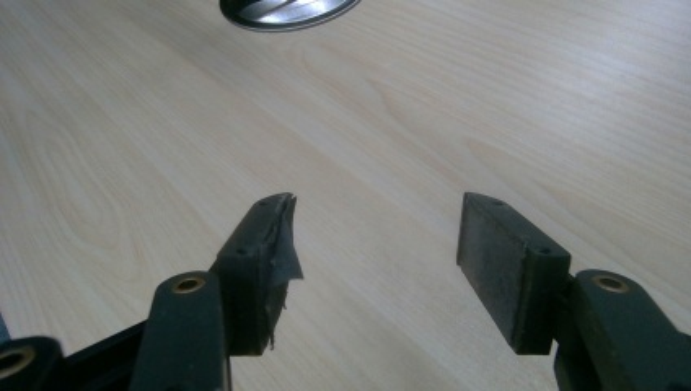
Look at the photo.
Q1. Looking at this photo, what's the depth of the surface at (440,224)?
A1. roughly 0.194 metres

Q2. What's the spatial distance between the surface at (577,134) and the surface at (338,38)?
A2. roughly 0.191 metres

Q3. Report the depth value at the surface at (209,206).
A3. roughly 0.217 metres

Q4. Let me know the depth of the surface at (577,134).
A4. roughly 0.216 metres

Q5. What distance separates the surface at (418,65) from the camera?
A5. roughly 0.264 metres

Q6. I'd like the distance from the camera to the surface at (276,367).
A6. roughly 0.165 metres

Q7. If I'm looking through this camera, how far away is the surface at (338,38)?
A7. roughly 0.292 metres

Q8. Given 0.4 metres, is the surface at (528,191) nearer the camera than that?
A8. yep

